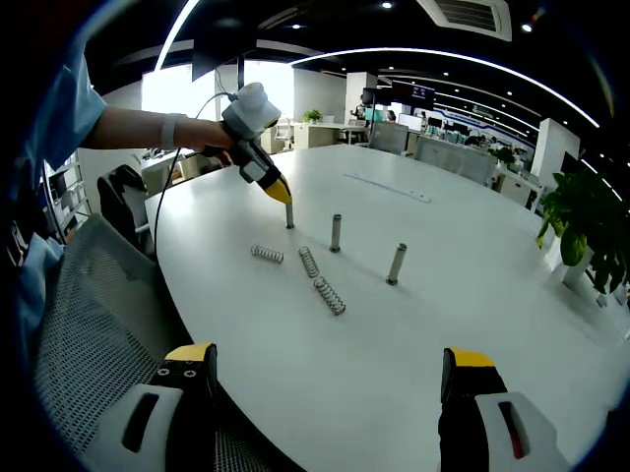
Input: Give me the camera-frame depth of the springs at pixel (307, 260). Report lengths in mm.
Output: Looks like 288 mm.
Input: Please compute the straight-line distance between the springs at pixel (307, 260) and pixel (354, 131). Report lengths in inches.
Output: Best guess: 155.4 in.
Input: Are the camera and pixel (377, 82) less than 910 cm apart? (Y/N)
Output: Y
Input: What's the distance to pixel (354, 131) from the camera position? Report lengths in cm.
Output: Depth: 345.9 cm.
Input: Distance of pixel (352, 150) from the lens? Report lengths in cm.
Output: 100.5 cm.
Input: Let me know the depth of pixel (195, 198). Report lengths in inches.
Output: About 19.6 in from the camera.
